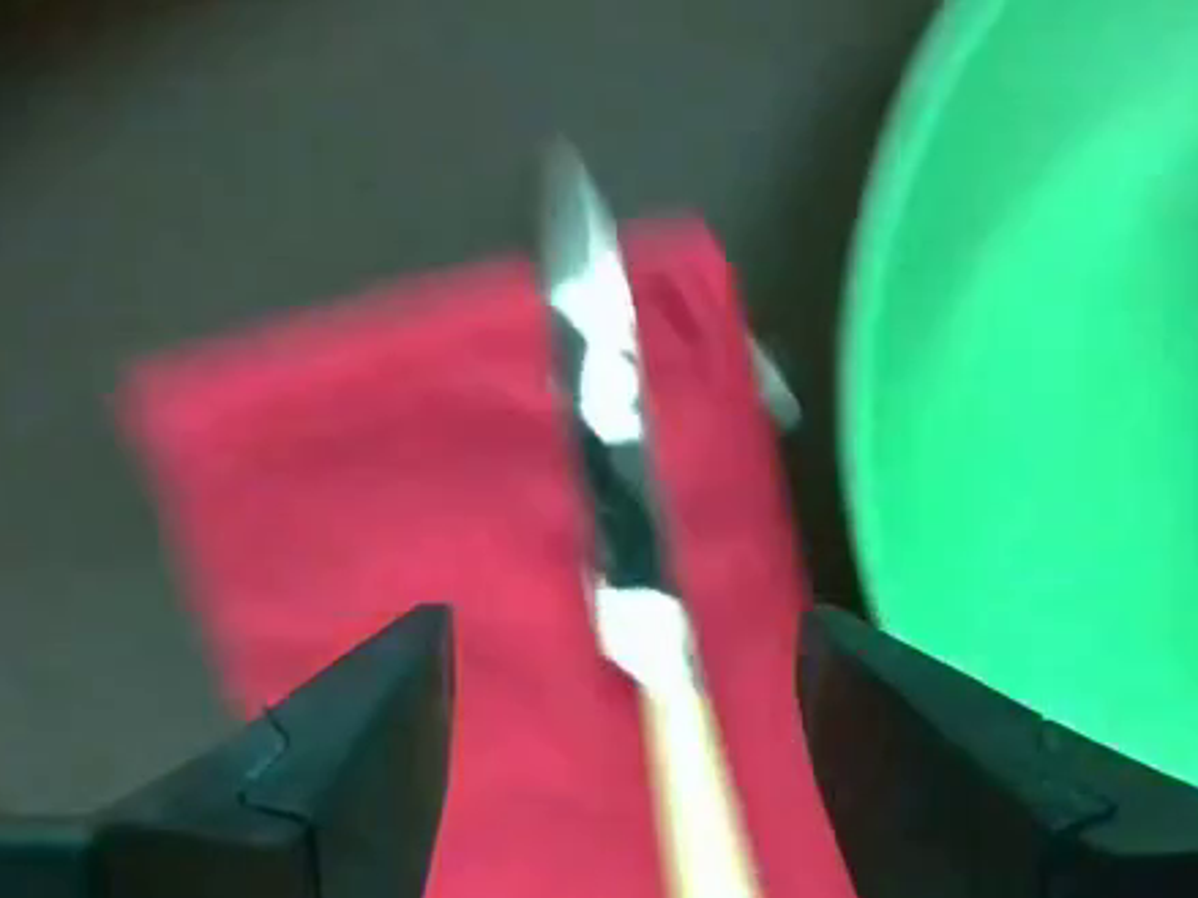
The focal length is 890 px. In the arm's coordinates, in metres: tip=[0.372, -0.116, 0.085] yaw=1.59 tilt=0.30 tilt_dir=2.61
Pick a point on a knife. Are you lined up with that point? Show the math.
Knife: at (618, 571)
Going straight down, the gripper lands at: (550, 560)
Offset right in the picture ≈ 0.014 m
Offset up in the picture ≈ -0.002 m
Picture right, in the arm's axes = (cos(yaw), sin(yaw)) = (cos(1.59), sin(1.59)) = (-0.019, 1.000)
Picture up, in the arm's axes = (-sin(yaw), cos(yaw)) = (-1.000, -0.019)
Move = offset right × picture right + offset up × picture up = 0.014 × (-0.019, 1.000) + (-0.002) × (-1.000, -0.019) = (0.002, 0.014) m
Goal = tip + move = (0.372, -0.116) + (0.002, 0.014) = (0.374, -0.102) m
Distance to move = √(0.002² + 0.014²) = 0.014 m
Lined up (within 0.02 m)? 0.014 < 0.02, so yes
